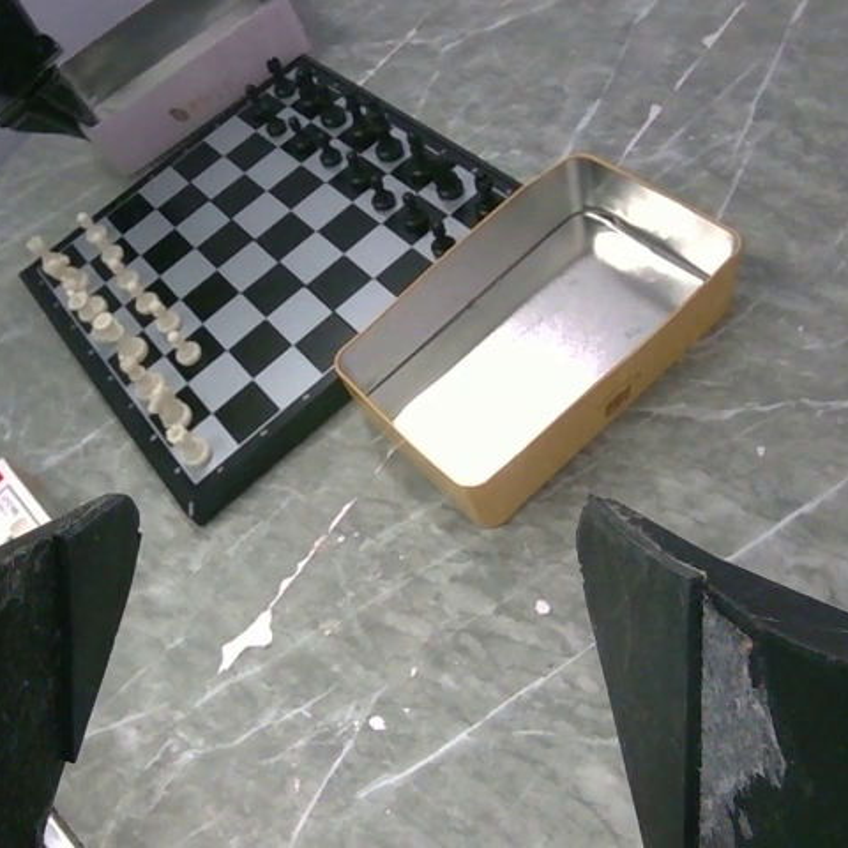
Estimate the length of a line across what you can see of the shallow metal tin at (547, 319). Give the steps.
True size ≈ 12.9 cm
Opposite edges: (469, 235), (627, 404)
Apparent size = sqrt((627 - 469)^2 + (404 - 235)^2) = 231 px
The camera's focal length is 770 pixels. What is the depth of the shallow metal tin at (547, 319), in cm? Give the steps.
Depth = focal length * true size / apparent size = 770 * 12.9 / 231 = 43.0 cm
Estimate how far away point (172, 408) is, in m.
0.452
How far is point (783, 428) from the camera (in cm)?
37.3
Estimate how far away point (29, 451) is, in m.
0.506
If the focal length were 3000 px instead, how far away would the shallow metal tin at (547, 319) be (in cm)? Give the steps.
Depth = focal length * true size / apparent size = 3000 * 12.9 / 231 = 167.5 cm
